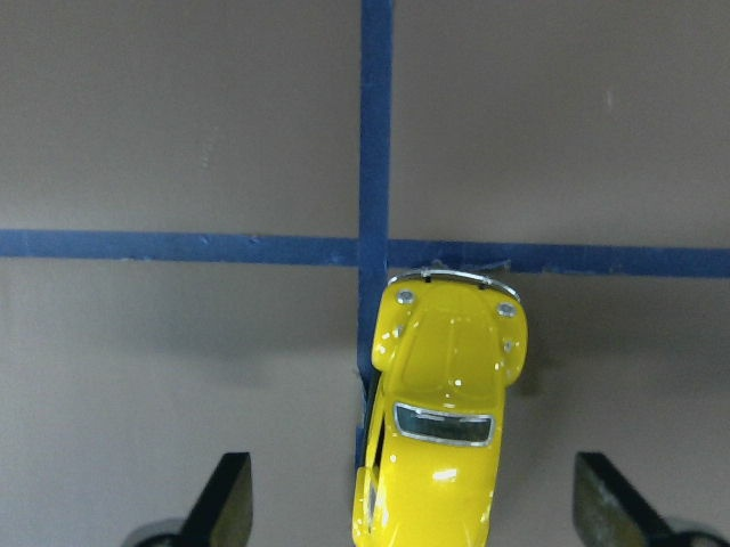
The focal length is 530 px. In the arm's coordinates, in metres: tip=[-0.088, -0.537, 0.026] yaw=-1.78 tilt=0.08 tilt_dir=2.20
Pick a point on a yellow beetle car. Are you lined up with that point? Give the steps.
Yellow beetle car: pixel (445, 433)
Spot straight below the gripper: (409, 465)
Gap right in the picture ≈ 0.011 m
Gap up in the picture ≈ 0.012 m
Picture right, in the arm's axes = (cos(yaw), sin(yaw)) = (cos(-1.78), sin(-1.78)) = (-0.208, -0.978)
Picture up, in the arm's axes = (-sin(yaw), cos(yaw)) = (0.978, -0.208)
Move = gap right × picture right + gap up × picture up = 0.011 × (-0.208, -0.978) + 0.012 × (0.978, -0.208) = (0.009, -0.013) m
New position = tip + move = (-0.088, -0.537) + (0.009, -0.013) = (-0.079, -0.550) m
Distance to move = √(0.009² + (-0.013)²) = 0.016 m
Lined up (within 0.02 m)? 0.016 < 0.02, so yes
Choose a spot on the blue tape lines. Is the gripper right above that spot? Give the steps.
Blue tape lines: pixel (375, 137)
Spot straight below the gripper: (409, 465)
Gap right in the picture ≈ -0.009 m
Gap up in the picture ≈ 0.099 m
Picture right, in the arm's axes = (cos(yaw), sin(yaw)) = (cos(-1.78), sin(-1.78)) = (-0.208, -0.978)
Picture up, in the arm's axes = (-sin(yaw), cos(yaw)) = (0.978, -0.208)
Move = gap right × picture right + gap up × picture up = -0.009 × (-0.208, -0.978) + 0.099 × (0.978, -0.208) = (0.099, -0.012) m
New position = tip + move = (-0.088, -0.537) + (0.099, -0.012) = (0.011, -0.549) m
Distance to move = √(0.099² + (-0.012)²) = 0.100 m
Lined up (within 0.02 m)? 0.100 ≥ 0.02, so no
